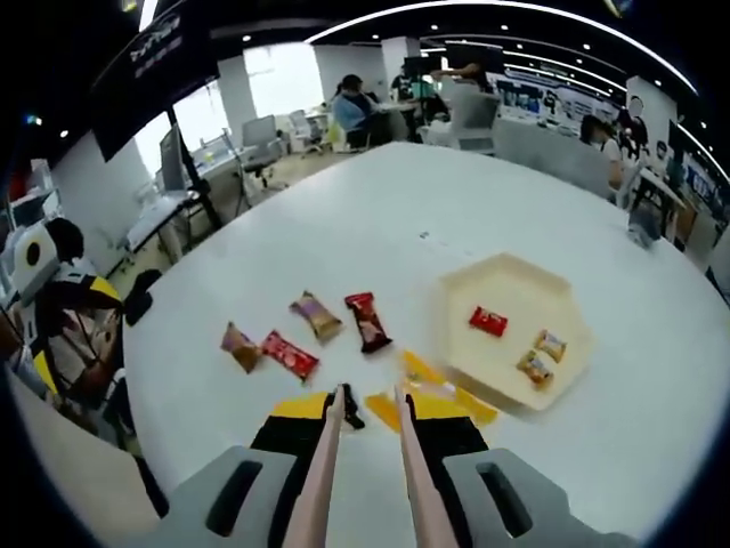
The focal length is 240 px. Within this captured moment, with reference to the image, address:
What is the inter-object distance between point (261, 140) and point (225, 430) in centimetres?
297.6

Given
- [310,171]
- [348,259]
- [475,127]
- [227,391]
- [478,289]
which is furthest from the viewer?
[310,171]

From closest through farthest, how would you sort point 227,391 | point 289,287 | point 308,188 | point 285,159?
point 227,391
point 289,287
point 308,188
point 285,159

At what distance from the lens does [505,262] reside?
303 millimetres

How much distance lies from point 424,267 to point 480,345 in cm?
14.7

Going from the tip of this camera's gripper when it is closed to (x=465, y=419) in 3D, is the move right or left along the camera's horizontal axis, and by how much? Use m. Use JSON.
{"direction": "right", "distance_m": 0.026}

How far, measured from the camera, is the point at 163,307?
37.2 centimetres

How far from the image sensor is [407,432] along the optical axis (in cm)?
7.3

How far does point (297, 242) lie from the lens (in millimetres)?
446

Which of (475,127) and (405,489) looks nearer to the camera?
(405,489)

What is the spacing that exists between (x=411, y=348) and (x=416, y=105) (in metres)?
4.09

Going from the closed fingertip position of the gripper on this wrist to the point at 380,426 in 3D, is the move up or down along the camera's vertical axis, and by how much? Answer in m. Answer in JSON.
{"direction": "down", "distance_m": 0.084}

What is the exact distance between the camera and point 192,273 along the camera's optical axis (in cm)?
43.9

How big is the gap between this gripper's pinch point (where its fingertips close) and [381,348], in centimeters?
14.1

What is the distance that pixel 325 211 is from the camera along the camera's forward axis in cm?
51.8

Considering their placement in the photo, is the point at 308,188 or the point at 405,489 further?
the point at 308,188

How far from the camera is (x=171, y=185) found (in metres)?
0.60

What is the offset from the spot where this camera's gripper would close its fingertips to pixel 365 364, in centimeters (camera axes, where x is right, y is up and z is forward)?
(-1.6, -3.5, 12.8)

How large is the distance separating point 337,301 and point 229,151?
92.76 inches

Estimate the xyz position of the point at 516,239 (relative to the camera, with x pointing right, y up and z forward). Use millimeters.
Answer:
(265, 78, 375)

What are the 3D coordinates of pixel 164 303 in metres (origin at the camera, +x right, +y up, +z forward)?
(-0.441, -0.044, 0.381)

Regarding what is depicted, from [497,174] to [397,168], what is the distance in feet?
1.01

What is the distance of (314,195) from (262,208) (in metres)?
0.15

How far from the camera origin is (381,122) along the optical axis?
6.374ft

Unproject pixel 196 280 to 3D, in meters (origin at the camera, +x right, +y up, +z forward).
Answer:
(-0.364, 0.005, 0.415)

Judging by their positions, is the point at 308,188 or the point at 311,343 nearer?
the point at 311,343

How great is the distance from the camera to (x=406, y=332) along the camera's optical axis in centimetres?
27.8
